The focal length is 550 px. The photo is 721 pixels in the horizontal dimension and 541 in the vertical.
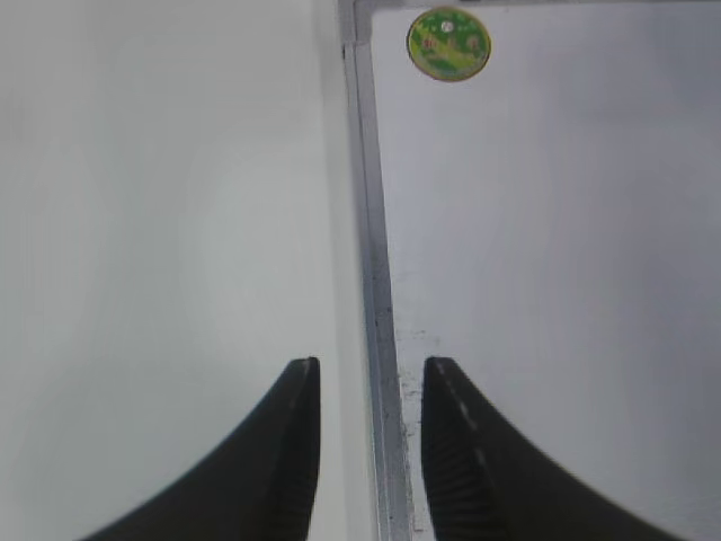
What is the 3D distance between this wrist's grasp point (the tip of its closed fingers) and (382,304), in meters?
0.195

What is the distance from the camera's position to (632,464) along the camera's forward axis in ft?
0.989

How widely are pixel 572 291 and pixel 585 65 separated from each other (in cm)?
14.7

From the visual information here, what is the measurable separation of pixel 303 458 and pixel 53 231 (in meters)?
0.279

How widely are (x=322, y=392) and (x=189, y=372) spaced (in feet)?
0.239

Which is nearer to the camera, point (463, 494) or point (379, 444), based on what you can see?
point (463, 494)

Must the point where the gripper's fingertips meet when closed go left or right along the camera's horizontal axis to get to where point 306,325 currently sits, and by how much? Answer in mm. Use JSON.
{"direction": "left", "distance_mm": 33}

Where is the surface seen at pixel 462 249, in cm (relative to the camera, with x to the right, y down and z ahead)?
(6.0, -0.1, 32.4)

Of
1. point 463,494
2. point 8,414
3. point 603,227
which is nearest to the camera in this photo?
point 463,494

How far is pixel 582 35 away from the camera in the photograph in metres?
0.361

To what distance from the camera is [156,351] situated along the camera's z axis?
30.4 cm

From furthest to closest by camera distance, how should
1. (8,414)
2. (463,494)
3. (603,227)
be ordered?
(603,227), (8,414), (463,494)

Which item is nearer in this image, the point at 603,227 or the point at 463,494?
the point at 463,494

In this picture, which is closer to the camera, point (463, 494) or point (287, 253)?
point (463, 494)

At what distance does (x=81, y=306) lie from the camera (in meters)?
0.307

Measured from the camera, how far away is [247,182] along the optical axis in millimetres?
330

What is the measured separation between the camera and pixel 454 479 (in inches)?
3.46

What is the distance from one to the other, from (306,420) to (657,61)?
36.2cm

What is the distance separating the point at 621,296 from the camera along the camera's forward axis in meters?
0.322

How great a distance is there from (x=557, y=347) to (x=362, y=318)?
4.36 inches

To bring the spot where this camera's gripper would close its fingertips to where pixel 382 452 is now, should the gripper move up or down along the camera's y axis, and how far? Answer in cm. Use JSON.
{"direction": "down", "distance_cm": 7.2}

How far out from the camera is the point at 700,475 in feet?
0.992

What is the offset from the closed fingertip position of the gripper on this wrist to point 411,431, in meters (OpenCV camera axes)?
(0.025, 0.061, 0.179)

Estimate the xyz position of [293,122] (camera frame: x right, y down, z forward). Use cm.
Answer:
(-4.1, -8.0, 34.1)

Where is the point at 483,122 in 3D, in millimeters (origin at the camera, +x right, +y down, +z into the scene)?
(76, -80, 343)

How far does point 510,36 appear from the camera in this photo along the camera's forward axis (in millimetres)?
357

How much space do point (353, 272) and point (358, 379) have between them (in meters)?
0.060
